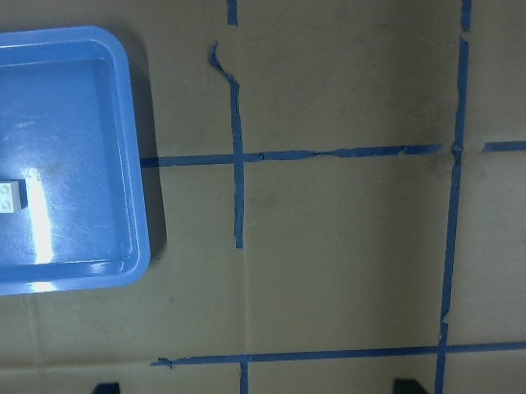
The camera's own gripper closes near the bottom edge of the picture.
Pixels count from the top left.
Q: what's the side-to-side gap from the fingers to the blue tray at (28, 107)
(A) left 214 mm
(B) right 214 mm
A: (A) left 214 mm
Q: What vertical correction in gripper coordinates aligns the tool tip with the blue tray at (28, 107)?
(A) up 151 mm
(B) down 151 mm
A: (A) up 151 mm
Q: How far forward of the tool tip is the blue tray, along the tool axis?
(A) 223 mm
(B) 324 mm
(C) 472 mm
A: (B) 324 mm
